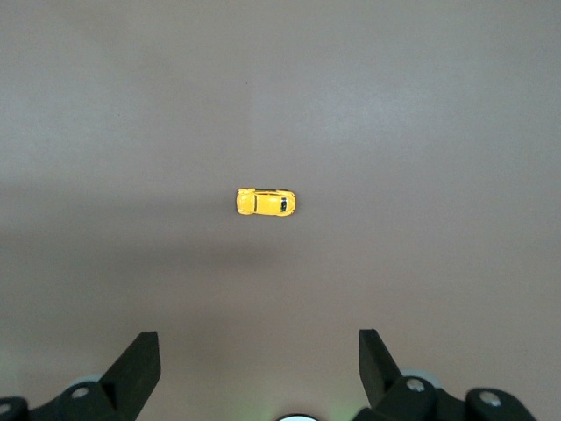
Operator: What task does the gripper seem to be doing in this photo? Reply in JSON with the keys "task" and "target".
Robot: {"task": "reaching to pick up an object", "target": "yellow toy car"}
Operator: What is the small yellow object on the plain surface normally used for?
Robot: Playing with
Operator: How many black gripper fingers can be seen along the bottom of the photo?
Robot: There are two black gripper fingers.
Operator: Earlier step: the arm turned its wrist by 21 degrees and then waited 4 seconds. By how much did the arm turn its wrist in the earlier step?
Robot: 21 degrees
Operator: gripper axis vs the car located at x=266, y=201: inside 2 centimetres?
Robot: No.
